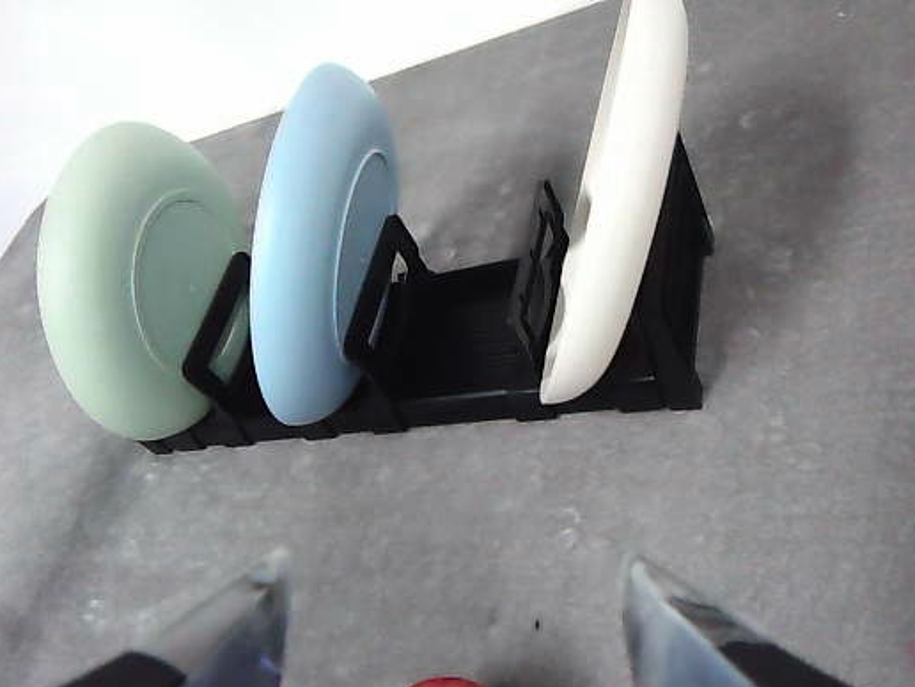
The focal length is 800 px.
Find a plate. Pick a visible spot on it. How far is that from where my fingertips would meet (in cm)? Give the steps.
Where the fingertips would meet: at (458, 578), depth ≈ 13.4 cm
Plate: at (328, 194), depth ≈ 37.7 cm
Forward = object depth − fingertip depth = 37.7 − 13.4 = 24.3 cm
Right of the fingertips ≈ -6.1 cm
Down from the fingertips ≈ -13.4 cm
Total distance = √(forward² + right² + down²) = √(24.3² + (-6.1)² + (-13.4)²) = 28.4 cm
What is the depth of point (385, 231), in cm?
48.2
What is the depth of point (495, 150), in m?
0.612
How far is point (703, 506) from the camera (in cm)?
37.5
